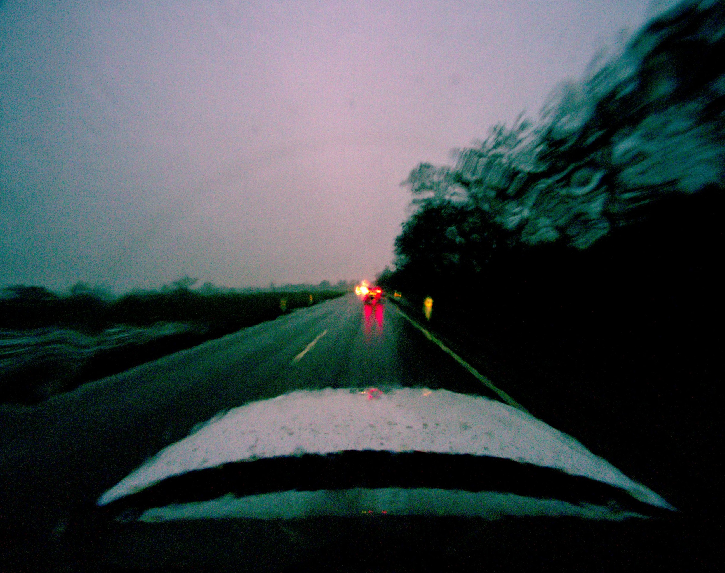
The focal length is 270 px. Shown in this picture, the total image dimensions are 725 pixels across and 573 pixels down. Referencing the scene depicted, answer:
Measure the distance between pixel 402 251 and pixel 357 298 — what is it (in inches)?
277

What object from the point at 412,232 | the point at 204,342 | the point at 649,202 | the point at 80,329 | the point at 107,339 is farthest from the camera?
the point at 412,232

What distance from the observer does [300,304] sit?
26823 mm

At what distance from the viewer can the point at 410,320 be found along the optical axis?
12.3 meters

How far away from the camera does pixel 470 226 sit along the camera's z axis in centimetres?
1865

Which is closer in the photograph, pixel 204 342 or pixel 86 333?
pixel 204 342

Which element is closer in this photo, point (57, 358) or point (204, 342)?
point (204, 342)

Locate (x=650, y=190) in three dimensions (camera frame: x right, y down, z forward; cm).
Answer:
(775, -256, 744)

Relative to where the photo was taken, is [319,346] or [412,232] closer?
[319,346]

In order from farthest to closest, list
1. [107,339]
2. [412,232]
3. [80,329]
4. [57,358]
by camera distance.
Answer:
[412,232] → [80,329] → [107,339] → [57,358]

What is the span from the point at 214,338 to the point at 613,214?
1299cm

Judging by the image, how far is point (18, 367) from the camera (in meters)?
10.3

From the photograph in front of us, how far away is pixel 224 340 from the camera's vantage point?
30.2ft

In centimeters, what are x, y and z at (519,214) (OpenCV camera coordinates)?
(770, -352, 1375)

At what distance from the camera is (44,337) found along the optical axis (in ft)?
55.4

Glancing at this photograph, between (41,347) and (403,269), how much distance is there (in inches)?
1175

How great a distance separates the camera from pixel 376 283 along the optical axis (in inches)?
1005

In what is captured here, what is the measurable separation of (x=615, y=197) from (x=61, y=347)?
23.5 meters

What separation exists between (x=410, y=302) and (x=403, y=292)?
1401 cm

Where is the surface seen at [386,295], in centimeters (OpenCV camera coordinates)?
(178, 98, 2560)

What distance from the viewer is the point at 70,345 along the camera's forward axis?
1393cm

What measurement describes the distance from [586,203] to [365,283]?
18783mm

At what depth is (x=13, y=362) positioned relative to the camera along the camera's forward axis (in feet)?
35.5
